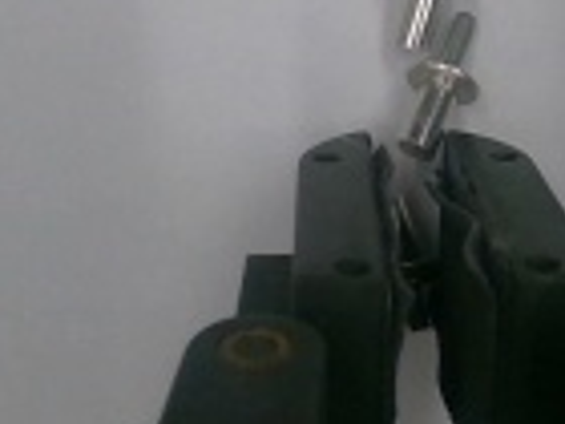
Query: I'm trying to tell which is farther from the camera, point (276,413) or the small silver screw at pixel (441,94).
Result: The small silver screw at pixel (441,94), it's more distant.
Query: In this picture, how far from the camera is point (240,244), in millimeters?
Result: Maybe 114mm.
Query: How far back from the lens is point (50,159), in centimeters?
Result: I'd say 11.5cm.
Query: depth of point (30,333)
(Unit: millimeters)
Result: I'd estimate 118mm.
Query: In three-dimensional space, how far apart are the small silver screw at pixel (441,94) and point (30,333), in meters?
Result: I'd say 0.062m.
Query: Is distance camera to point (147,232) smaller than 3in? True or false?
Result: false
